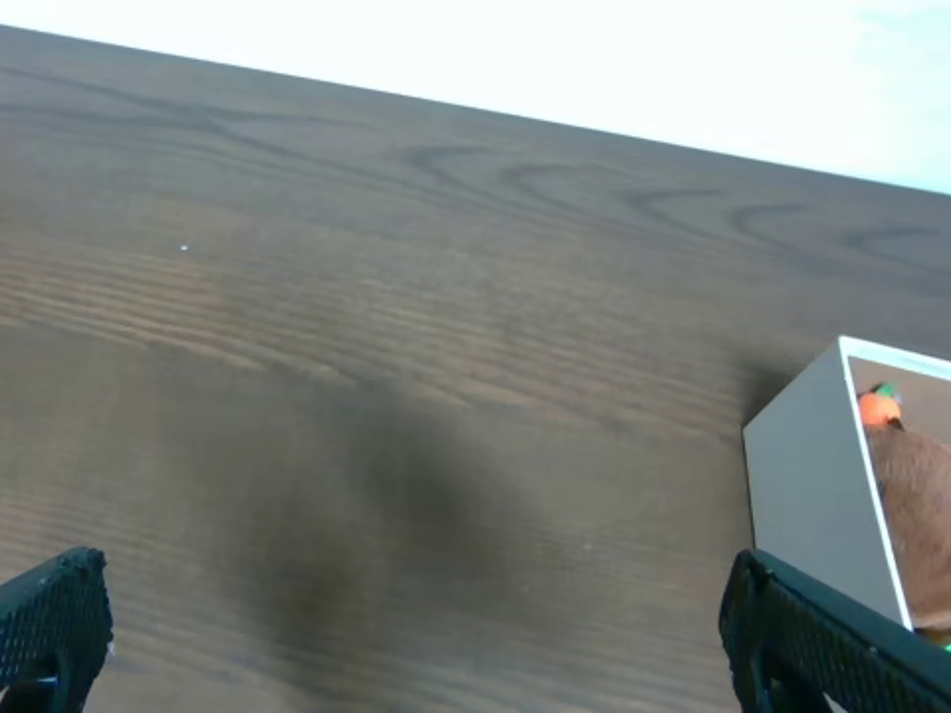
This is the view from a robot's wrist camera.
side offset from the jaws to the orange toy (centimetres; use signs: + is right)	26.9
forward distance from the gripper tips along the approach axis to the orange toy (centimetres)	24.4
